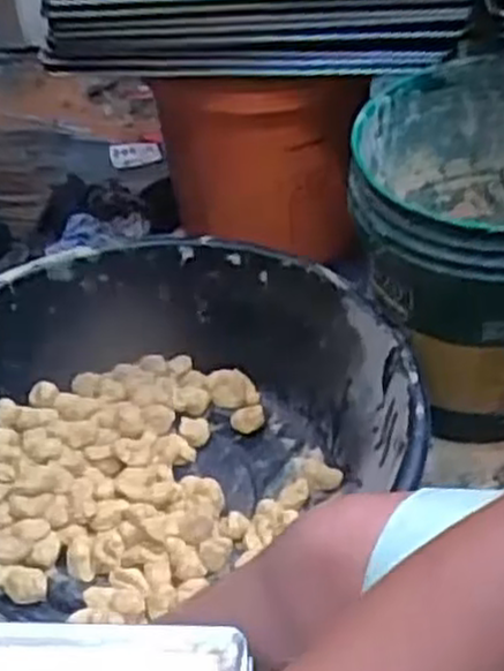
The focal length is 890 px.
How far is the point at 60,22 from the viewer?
38.98 inches

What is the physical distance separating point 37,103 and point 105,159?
0.229 m

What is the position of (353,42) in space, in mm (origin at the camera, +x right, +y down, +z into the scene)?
(106, -297, 967)

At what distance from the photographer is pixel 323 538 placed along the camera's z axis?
0.487 meters

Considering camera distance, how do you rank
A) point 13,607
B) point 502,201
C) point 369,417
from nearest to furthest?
point 13,607, point 369,417, point 502,201

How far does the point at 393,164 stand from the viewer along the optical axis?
1.006m

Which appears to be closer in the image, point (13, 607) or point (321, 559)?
point (321, 559)

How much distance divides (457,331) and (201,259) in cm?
32.8

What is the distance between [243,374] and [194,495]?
0.194 meters

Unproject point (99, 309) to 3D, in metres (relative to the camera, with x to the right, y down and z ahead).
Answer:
(-0.181, -0.027, 1.081)

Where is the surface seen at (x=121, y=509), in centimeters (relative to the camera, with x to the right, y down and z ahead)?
(-13.7, 18.3, 92.4)

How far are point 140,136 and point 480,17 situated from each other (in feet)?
2.436

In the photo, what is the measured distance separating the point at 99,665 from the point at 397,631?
21.4cm

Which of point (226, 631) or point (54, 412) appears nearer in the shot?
point (226, 631)

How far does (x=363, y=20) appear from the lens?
0.955 m

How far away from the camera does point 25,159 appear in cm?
148.4

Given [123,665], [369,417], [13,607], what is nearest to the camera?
[123,665]

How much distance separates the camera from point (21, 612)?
877mm

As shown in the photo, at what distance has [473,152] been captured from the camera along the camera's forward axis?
103.5 cm

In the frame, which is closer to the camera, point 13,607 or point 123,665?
point 123,665

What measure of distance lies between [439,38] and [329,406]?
0.398 meters

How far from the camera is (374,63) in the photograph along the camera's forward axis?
992mm

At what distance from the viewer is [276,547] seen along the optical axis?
51.1cm
